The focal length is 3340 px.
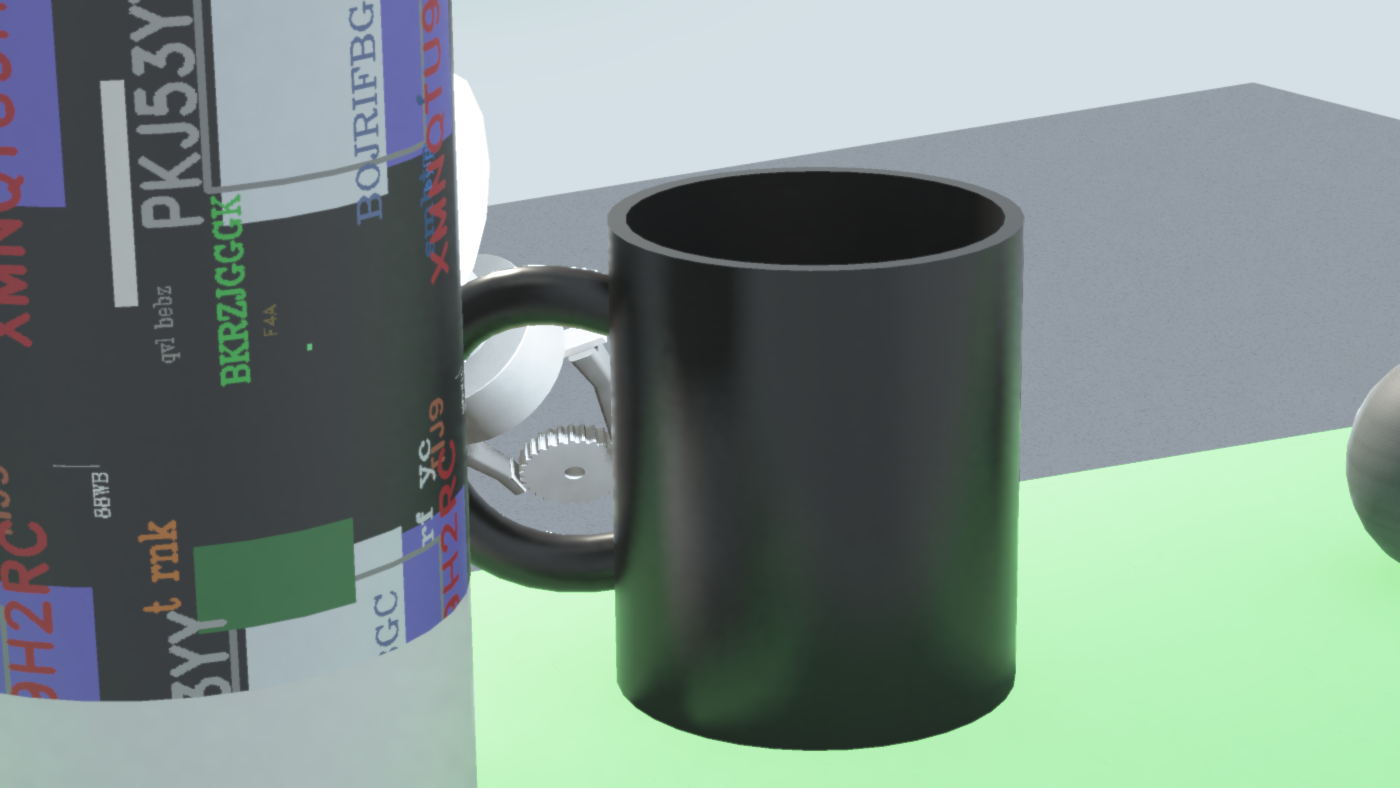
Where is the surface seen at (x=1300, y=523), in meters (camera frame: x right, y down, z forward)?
(0.113, 0.024, 0.627)

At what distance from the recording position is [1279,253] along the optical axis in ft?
19.418

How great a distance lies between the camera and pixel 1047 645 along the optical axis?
569 mm

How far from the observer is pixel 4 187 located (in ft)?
1.399

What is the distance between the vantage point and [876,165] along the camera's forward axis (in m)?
6.587

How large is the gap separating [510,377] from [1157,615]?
966 mm

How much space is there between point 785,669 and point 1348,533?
5.74 inches

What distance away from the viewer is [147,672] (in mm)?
445

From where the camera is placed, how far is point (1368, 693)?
548 mm

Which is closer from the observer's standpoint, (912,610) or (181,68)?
(181,68)

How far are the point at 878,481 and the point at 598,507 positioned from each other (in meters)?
4.152

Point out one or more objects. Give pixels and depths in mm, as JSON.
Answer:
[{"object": "mug", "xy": [795, 452], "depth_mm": 513}]

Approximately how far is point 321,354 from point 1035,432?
14.935ft

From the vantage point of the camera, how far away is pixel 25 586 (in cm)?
44.3

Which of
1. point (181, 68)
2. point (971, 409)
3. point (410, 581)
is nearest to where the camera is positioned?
point (181, 68)

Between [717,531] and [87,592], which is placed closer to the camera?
[87,592]

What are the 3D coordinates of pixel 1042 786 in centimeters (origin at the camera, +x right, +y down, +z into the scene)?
(5.3, 6.0, 51.4)

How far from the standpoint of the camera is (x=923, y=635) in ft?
1.726
